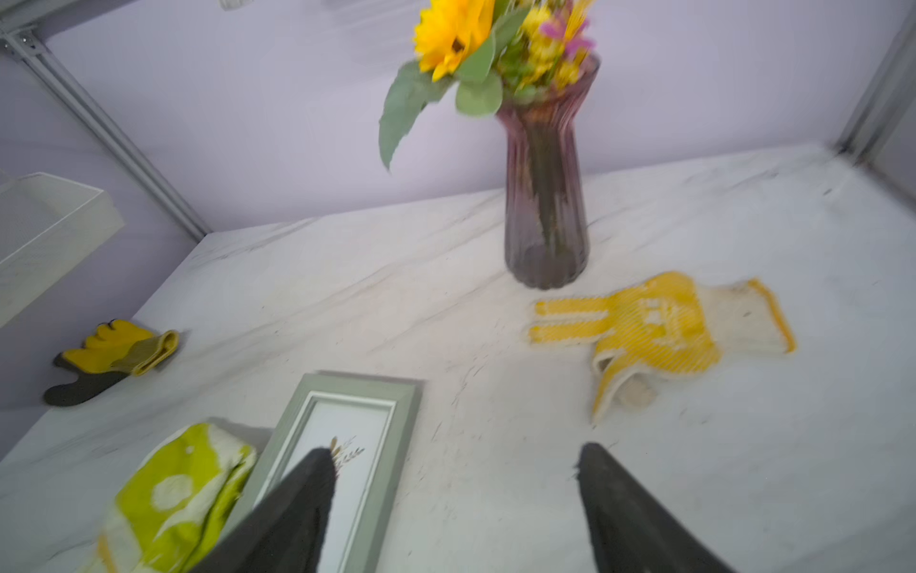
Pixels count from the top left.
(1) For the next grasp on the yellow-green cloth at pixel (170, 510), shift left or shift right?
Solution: Left
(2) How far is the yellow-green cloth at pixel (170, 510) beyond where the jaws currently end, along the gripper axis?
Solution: Approximately 123 millimetres
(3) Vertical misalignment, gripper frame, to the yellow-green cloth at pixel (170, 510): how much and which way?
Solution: Down: 237 millimetres
